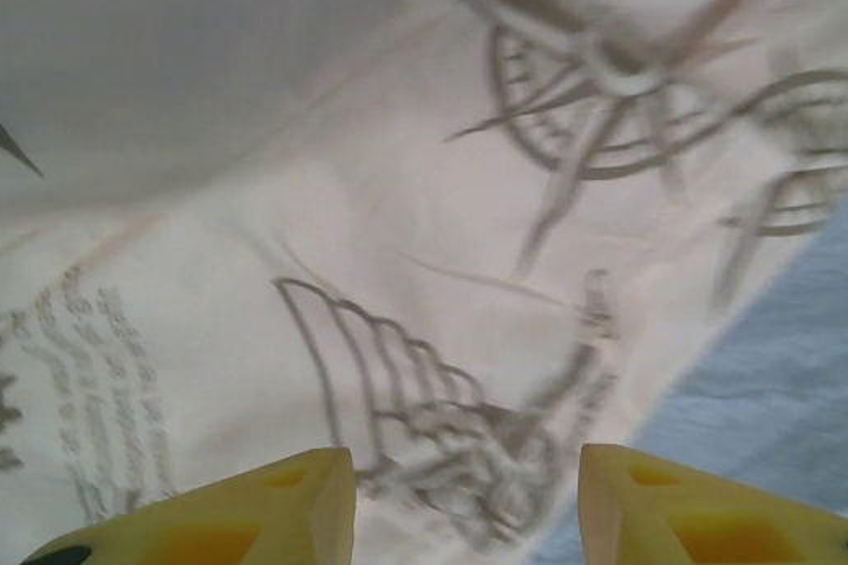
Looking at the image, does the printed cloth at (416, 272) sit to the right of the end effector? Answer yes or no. No
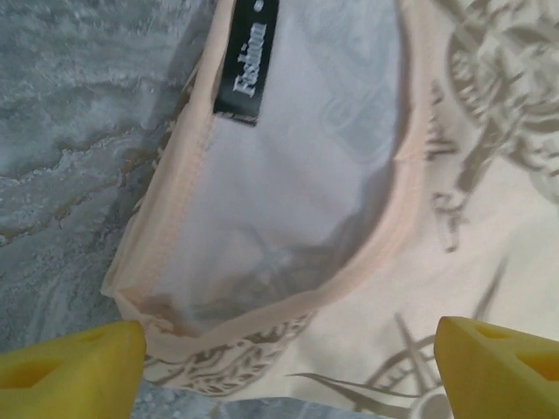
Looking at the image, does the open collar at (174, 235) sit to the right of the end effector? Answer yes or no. No
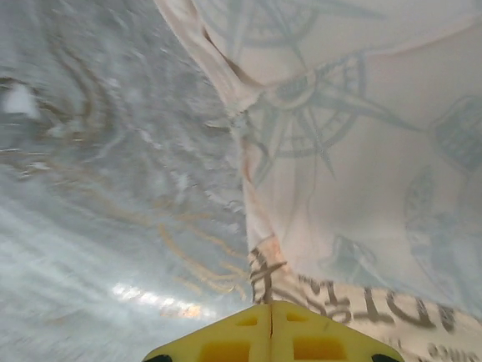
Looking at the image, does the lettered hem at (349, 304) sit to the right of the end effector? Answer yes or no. Yes
